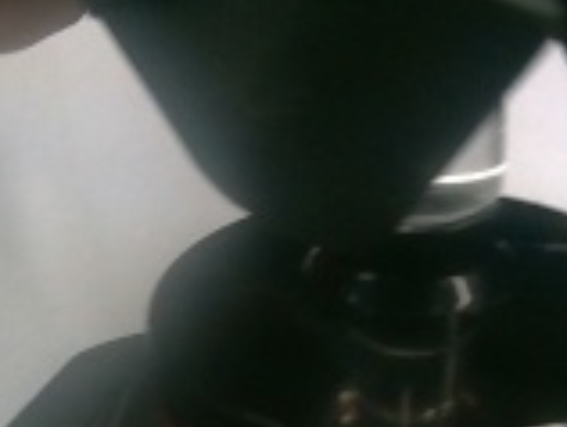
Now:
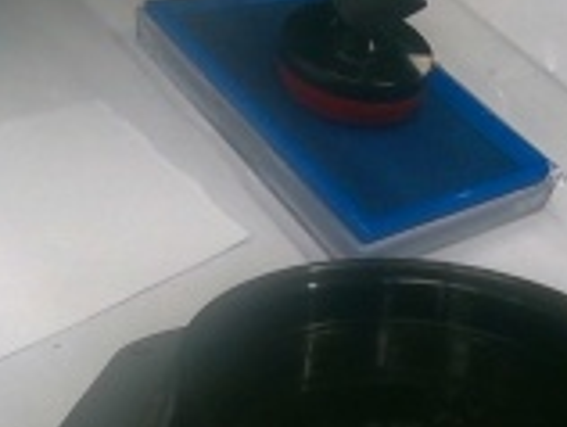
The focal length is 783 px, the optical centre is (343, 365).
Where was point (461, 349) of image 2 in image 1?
moved
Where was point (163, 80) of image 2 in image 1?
out of view
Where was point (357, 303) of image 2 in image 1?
moved
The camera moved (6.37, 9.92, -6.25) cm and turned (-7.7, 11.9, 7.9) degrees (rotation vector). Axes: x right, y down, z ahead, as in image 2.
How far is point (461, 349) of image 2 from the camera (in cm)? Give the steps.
Same point in image 1: it moved, so can't triangulate
Depth by eye ~ 12.3 cm
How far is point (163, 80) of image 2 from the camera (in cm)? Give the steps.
Same point in image 1: out of view, so can't triangulate
Depth by eye ~ 27.3 cm
